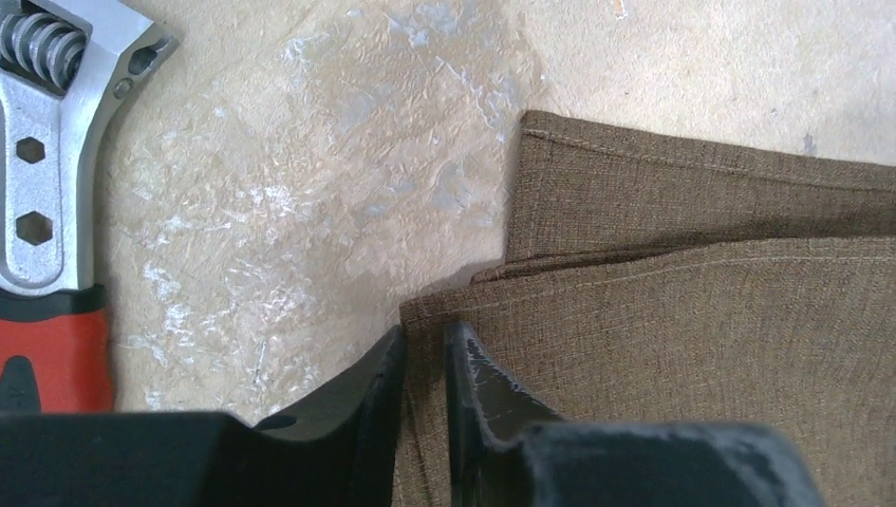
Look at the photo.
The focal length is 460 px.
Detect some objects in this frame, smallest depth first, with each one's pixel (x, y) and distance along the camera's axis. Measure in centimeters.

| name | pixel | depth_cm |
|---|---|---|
| red adjustable wrench | [67, 67] | 11.6 |
| brown cloth napkin | [645, 277] | 16.1 |

